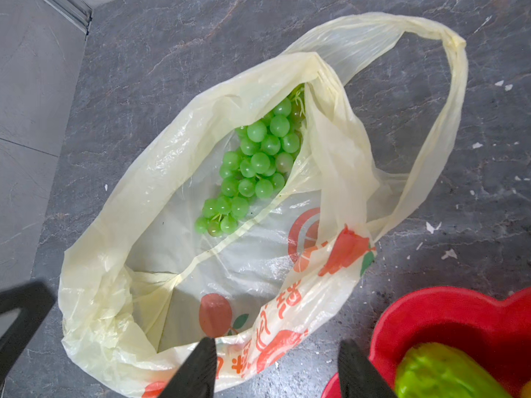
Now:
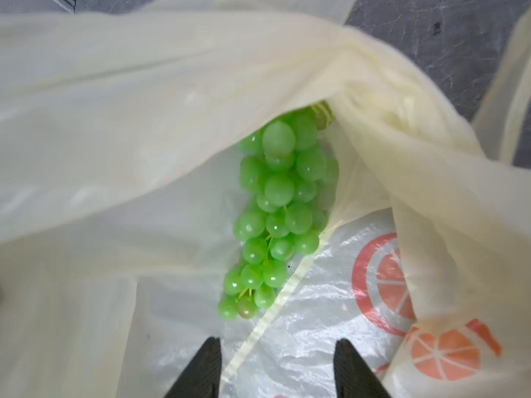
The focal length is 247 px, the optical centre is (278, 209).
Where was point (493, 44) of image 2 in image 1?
[386, 72]
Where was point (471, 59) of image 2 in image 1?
[373, 81]
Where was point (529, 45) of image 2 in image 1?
[405, 74]
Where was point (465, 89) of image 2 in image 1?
[370, 100]
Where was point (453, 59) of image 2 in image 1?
[363, 81]
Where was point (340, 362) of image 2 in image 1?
on the gripper
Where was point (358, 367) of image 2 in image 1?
on the gripper
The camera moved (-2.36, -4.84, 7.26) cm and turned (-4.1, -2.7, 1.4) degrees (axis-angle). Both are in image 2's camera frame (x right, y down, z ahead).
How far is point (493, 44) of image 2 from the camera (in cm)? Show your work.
Same point in image 1: (386, 72)
Lens distortion: small, but non-square pixels can throw off triangulation
Depth by eye ≈ 16.0 cm
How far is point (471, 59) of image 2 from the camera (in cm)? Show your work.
Same point in image 1: (373, 81)
Lens distortion: small, but non-square pixels can throw off triangulation
Depth by eye ≈ 16.4 cm
